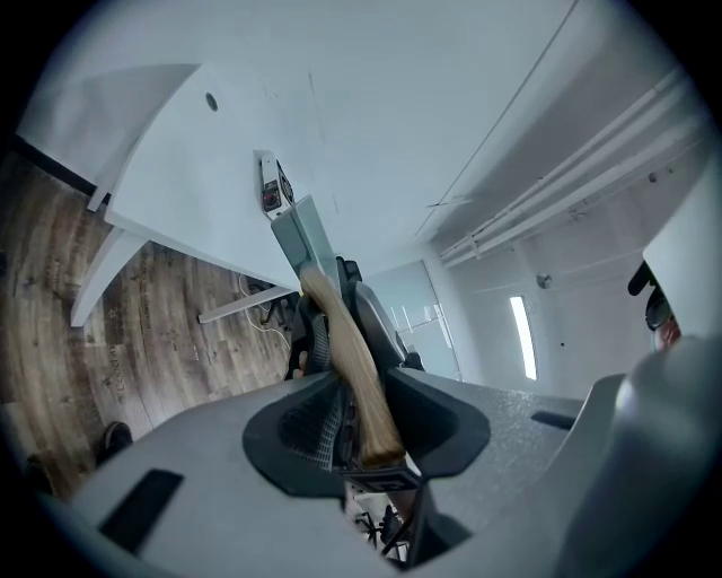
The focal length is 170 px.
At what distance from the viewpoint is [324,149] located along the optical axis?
31.0 centimetres

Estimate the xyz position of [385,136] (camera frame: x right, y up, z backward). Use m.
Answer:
(0.049, 0.319, -0.285)

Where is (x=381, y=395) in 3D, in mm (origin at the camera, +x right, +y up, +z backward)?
(13, -67, -95)

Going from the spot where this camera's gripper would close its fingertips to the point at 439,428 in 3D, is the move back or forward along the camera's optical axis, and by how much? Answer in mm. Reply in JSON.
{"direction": "back", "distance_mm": 50}

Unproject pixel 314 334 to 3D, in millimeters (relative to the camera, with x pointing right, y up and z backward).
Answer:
(-35, -34, -120)

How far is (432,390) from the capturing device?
0.07 metres

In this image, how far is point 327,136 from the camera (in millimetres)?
271

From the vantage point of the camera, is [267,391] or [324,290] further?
[324,290]

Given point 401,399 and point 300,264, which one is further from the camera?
point 300,264

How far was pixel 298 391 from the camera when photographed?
74 millimetres

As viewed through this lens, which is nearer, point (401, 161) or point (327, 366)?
point (327, 366)

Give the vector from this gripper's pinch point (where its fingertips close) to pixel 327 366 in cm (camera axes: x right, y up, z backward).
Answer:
(-3.3, -0.4, -0.7)

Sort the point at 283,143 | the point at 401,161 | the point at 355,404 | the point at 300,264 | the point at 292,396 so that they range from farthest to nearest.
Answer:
the point at 401,161 → the point at 283,143 → the point at 300,264 → the point at 355,404 → the point at 292,396

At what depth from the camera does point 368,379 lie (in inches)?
3.88

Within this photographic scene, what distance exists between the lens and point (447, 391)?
0.228ft

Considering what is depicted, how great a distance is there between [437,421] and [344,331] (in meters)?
0.07

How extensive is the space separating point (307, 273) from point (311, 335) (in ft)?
0.16

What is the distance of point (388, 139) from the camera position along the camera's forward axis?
295mm

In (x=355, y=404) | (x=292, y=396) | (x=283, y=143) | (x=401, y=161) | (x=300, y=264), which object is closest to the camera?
(x=292, y=396)

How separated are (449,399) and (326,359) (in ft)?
0.28

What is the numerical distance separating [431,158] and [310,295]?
0.47 meters

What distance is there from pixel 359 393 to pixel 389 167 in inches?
19.81

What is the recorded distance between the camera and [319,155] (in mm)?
326

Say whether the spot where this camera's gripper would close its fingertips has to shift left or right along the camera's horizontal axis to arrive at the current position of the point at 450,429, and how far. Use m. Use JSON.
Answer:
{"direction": "right", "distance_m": 0.028}

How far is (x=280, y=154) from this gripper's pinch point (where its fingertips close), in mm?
436

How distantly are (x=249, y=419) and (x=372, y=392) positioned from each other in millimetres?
70

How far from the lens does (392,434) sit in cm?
8.1
